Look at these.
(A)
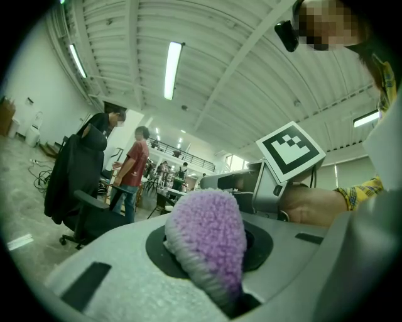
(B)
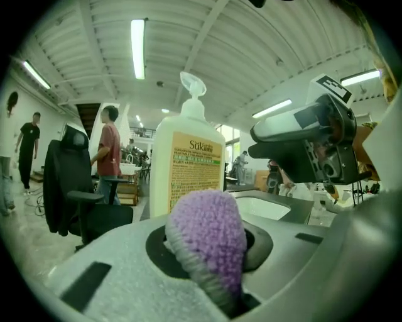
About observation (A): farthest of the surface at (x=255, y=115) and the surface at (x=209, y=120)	the surface at (x=209, y=120)
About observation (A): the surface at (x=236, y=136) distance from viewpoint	3.08 m
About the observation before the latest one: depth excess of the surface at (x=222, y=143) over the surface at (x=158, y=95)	1.47 m
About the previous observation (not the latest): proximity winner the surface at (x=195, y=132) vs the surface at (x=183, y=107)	the surface at (x=183, y=107)
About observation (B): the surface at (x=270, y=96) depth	2.00 m
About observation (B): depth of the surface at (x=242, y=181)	4.08 m
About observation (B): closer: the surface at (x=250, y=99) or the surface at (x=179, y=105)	the surface at (x=250, y=99)
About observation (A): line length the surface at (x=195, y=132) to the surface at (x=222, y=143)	1.10 m
